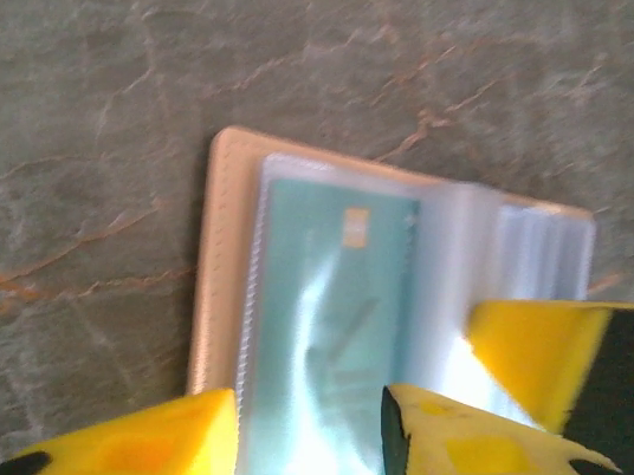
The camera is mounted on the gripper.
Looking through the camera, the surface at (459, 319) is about 14.6 cm away.
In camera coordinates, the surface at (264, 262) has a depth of 12.1 cm.
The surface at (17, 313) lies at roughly 9.5 cm from the camera.
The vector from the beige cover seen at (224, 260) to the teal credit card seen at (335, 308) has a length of 3.4 cm.
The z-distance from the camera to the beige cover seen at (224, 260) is 11.6 cm.
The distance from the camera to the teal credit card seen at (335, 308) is 12.9 cm.
